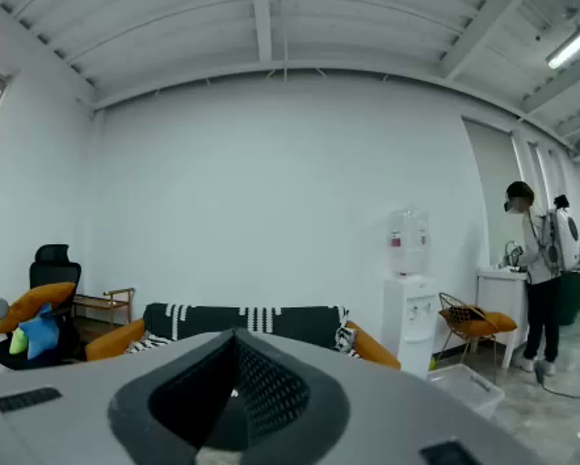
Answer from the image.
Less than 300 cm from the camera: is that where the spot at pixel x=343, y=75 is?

Yes.

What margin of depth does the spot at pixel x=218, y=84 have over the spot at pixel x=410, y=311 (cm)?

29 cm.

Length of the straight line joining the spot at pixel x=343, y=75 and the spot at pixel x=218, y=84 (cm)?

119 cm.

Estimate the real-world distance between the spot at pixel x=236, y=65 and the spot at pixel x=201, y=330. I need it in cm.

217 cm.

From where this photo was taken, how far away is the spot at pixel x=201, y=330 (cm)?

124 cm.

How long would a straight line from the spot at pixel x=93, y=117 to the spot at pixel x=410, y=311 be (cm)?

334 cm.

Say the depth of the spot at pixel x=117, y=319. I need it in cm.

118 cm.

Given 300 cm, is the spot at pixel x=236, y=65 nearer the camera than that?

Yes.

